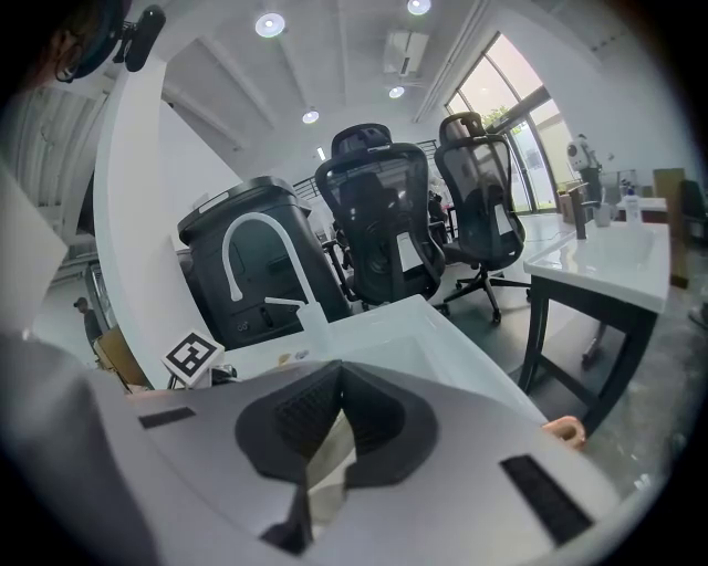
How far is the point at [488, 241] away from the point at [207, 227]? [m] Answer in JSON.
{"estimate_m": 1.296}

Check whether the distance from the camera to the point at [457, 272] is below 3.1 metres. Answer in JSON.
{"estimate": true}

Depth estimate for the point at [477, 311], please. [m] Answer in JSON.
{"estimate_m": 0.942}

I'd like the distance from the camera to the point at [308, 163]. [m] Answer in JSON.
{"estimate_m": 4.694}

